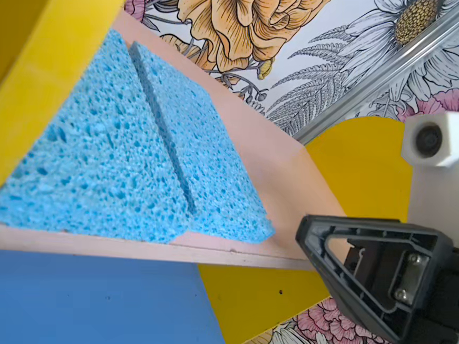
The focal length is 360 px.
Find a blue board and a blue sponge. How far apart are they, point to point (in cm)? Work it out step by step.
Blue board: at (20, 330), depth ≈ 35.4 cm
Blue sponge: at (227, 207), depth ≈ 18.7 cm
Gap in the image plane ≈ 22.7 cm
Depth gap = 35.4 - 18.7 = 16.7 cm
Distance = √(gap in the image plane² + depth gap²) = √(22.7² + 16.7²) = 28.2 cm
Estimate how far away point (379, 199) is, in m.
0.479
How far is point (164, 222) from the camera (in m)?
0.138
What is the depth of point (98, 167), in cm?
12.0
